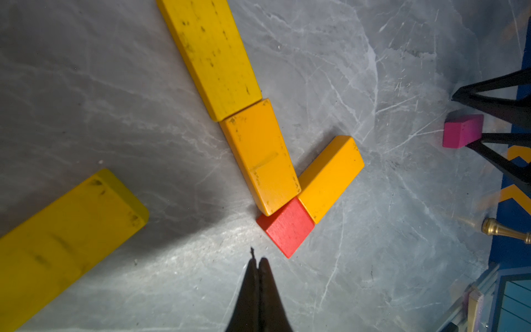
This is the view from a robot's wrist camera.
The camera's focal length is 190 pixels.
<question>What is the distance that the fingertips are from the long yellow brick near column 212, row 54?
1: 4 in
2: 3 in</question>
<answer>1</answer>
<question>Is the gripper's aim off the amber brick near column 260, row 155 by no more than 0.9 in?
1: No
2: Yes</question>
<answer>1</answer>
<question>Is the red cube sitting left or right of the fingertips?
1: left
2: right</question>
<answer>2</answer>
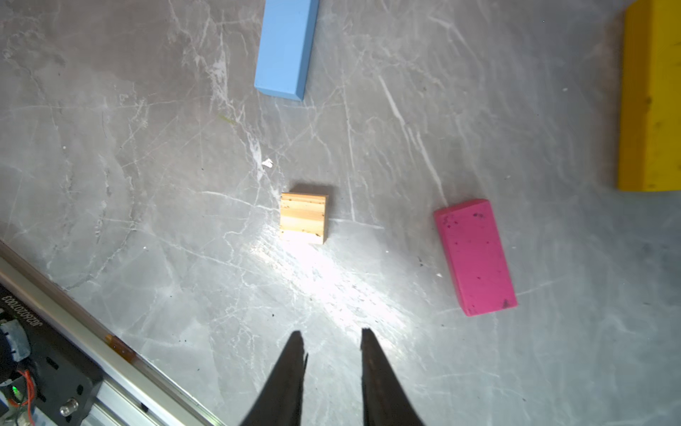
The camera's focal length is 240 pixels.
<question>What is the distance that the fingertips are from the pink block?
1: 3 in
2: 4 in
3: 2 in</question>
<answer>2</answer>
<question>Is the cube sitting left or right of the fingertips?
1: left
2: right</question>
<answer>1</answer>
